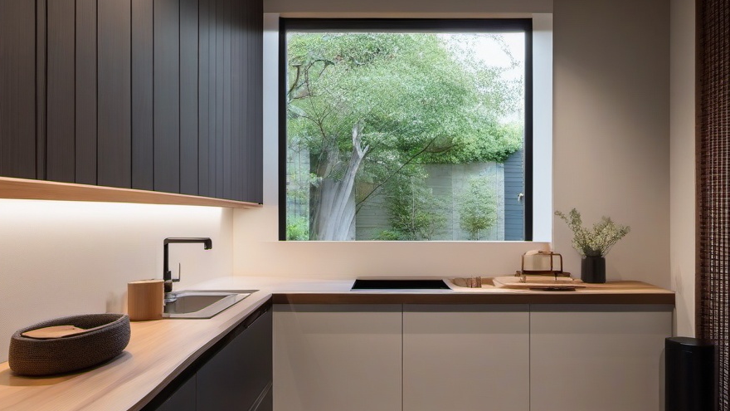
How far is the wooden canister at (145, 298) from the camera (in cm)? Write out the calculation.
Endpoints: (145, 279), (145, 320)
True span ≈ 15.7 cm
Span in pixels = 320 - 279 = 41 px
Focal length ≈ 510 px
Distance from the camera = focal length · true span / span in pixels = 510 · 15.7 / 41 = 195.3 cm
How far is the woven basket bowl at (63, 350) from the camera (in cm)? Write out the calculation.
Endpoints: (8, 354), (130, 336)
True span ≈ 30.3 cm
Span in pixels = √((130 - 8)² + (354 - 336)²) = 123 px
Distance from the camera = focal length · true span / span in pixels = 510 · 30.3 / 123 = 125.6 cm
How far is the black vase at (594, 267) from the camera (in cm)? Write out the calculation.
Endpoints: (593, 255), (593, 283)
True span ≈ 16.5 cm
Span in pixels = 283 - 255 = 28 px
Distance from the camera = focal length · true span / span in pixels = 510 · 16.5 / 28 = 300.5 cm
